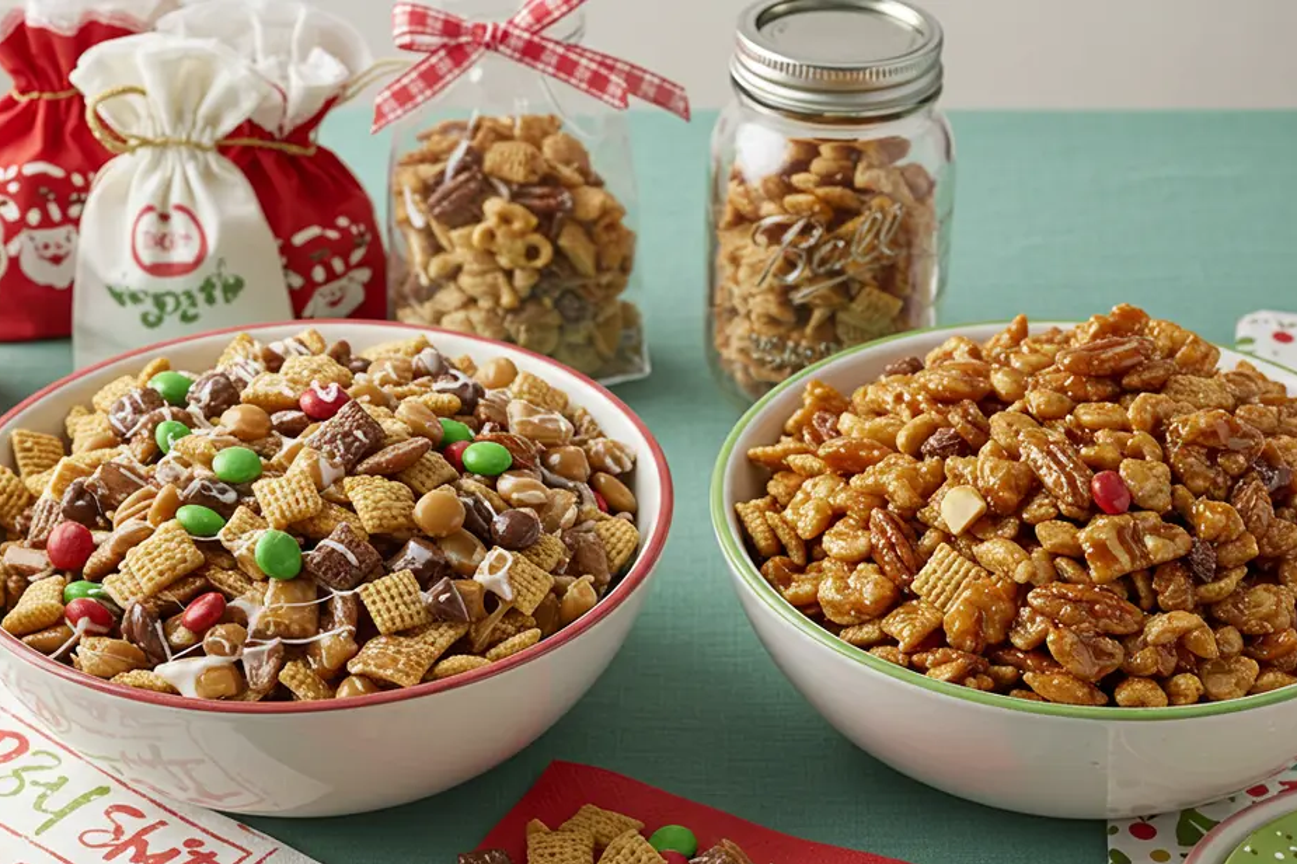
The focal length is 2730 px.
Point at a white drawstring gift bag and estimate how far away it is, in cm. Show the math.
Position in the image: (170, 199)
Opposite edges: (170, 37), (170, 337)
Apparent span = 337 - 37 = 300 px
True span ~ 11.5 cm
Depth = focal length * true span / apparent span = 2730 * 11.5 / 300 = 104.7 cm
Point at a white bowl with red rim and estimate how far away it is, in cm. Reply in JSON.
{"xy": [317, 730], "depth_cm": 79.3}
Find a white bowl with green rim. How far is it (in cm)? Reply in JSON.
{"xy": [1057, 732], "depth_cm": 79.4}
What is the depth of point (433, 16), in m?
1.04
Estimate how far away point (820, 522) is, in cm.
85.5
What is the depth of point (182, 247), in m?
1.05
